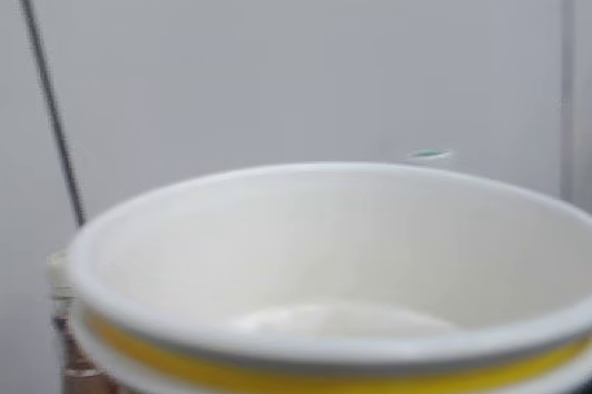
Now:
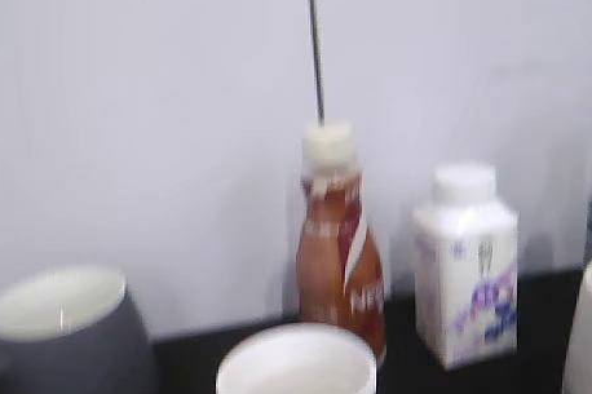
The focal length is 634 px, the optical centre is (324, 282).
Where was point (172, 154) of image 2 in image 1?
out of view
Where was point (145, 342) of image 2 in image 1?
out of view
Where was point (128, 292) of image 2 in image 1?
out of view
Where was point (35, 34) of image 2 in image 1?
out of view
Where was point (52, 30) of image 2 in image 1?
out of view
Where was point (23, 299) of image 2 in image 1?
out of view
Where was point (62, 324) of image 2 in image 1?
out of view
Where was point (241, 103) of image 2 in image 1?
out of view
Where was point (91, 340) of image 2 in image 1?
out of view
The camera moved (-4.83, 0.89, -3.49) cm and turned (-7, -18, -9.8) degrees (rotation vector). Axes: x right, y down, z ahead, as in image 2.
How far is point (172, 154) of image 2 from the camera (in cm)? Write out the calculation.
Same point in image 1: out of view, so can't triangulate
Depth ≈ 42.8 cm
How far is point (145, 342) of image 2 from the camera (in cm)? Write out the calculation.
Same point in image 1: out of view, so can't triangulate
Depth ≈ 38.7 cm
